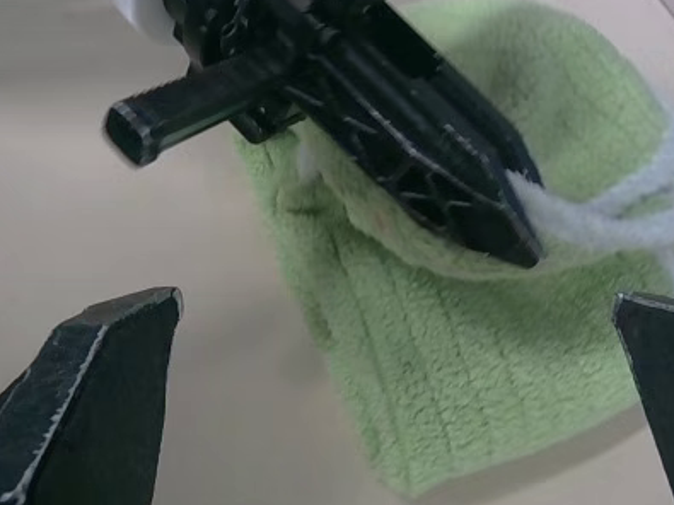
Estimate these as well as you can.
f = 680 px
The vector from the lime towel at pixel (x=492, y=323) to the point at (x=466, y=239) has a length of 6 cm.
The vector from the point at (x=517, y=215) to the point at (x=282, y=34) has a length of 7 cm.
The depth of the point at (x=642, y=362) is 10 cm.
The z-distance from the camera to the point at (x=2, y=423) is 6 cm.
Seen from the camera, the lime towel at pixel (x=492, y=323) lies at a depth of 21 cm.
